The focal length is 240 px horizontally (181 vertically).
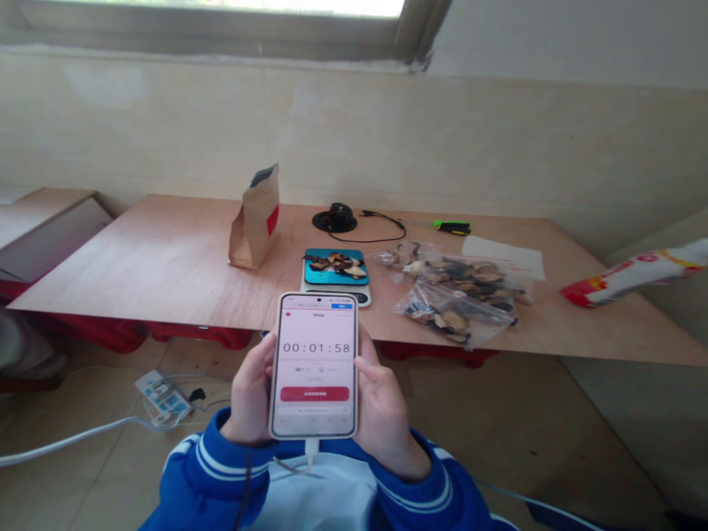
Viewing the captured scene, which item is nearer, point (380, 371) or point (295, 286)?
point (380, 371)

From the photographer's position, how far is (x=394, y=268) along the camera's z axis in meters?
0.549

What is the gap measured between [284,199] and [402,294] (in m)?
0.457

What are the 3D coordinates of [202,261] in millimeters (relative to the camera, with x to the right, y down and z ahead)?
(-332, -12, 463)

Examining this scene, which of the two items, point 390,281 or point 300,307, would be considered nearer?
point 300,307

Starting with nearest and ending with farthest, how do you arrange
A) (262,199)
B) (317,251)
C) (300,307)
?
(300,307)
(262,199)
(317,251)

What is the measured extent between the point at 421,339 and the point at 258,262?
0.359 meters

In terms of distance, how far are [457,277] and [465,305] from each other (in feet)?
0.218

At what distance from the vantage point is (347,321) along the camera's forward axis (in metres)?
0.229

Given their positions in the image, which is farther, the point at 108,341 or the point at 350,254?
the point at 108,341

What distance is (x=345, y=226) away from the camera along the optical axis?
65.3 cm

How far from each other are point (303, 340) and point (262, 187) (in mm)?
313

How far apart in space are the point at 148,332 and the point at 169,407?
39.5 centimetres

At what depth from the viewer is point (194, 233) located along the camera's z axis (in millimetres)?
524

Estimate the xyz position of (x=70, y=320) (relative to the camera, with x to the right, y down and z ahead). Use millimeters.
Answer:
(-827, 219, 527)

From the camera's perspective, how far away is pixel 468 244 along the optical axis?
2.243 ft

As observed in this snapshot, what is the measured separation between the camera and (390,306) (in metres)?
0.475

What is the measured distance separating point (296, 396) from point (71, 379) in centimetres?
115.0

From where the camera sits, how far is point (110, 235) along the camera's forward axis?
0.461 m

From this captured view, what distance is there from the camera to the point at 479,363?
1053 millimetres

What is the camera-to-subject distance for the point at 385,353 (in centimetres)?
100.5

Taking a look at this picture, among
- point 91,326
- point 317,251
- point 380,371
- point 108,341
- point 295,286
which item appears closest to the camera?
point 380,371

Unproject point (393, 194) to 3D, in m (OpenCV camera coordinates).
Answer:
(0.103, -0.267, 0.713)
